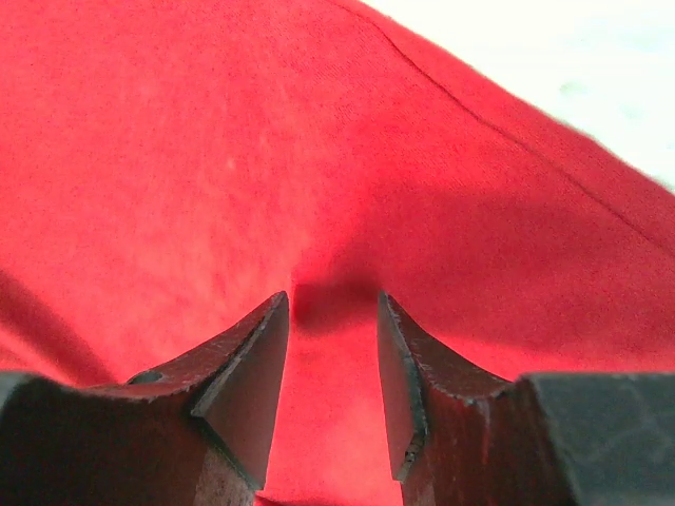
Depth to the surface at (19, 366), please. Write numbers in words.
twenty-one centimetres

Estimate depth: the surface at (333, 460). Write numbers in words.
twenty centimetres

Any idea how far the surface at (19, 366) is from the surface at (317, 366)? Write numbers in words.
sixteen centimetres

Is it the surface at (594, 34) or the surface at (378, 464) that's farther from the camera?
the surface at (378, 464)

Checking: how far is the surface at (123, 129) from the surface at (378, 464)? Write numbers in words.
eighteen centimetres

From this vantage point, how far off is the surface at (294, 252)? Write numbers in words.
fifteen centimetres

